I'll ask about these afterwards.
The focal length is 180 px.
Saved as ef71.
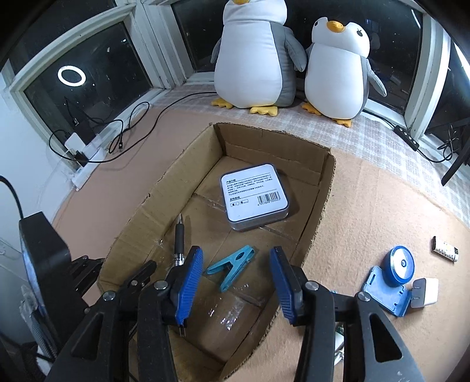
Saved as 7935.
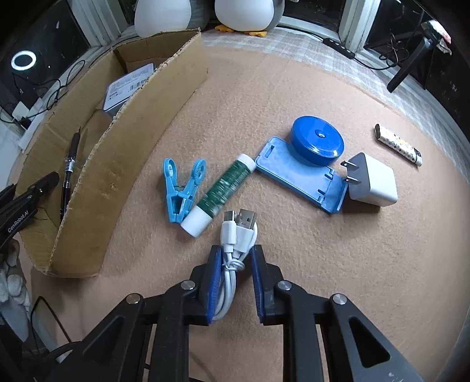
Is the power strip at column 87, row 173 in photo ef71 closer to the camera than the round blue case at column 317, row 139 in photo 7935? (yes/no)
No
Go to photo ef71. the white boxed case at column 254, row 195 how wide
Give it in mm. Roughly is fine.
68
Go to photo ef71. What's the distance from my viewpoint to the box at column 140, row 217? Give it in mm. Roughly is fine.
187
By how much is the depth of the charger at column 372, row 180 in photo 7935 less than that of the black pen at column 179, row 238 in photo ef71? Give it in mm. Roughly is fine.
100
